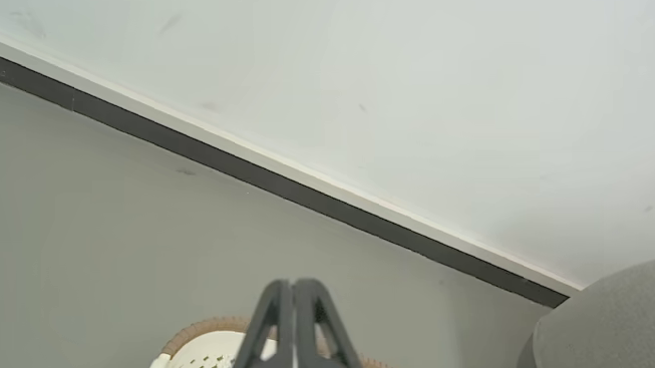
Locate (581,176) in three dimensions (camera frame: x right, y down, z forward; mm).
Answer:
(383, -8, 784)

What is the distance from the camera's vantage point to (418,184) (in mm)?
804

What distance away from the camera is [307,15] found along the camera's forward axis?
0.652 m

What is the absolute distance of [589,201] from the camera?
0.812 meters

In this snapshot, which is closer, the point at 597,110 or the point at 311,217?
the point at 597,110

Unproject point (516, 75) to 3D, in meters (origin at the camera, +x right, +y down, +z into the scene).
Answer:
(0.245, -0.139, 0.691)

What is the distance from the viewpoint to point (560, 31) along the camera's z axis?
656mm

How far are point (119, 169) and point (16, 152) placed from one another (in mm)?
134

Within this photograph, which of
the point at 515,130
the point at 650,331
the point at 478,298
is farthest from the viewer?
the point at 478,298

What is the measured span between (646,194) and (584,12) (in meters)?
0.327

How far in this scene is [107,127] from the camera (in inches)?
29.24

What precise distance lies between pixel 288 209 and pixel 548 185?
0.406m

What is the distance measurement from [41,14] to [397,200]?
583 mm

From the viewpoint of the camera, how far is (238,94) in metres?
0.719

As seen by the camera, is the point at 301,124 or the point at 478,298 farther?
the point at 478,298

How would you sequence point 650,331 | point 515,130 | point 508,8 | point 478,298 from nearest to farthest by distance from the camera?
point 650,331 → point 508,8 → point 515,130 → point 478,298

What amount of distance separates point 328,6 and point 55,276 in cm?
46.2

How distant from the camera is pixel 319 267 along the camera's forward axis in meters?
0.746

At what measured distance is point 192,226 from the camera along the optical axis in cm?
68.6

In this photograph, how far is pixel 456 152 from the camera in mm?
767

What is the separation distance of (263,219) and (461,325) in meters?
0.369

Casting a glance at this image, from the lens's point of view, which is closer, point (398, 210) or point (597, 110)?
point (597, 110)

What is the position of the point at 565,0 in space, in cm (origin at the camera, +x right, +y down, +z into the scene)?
(27.9, -21.4, 63.5)
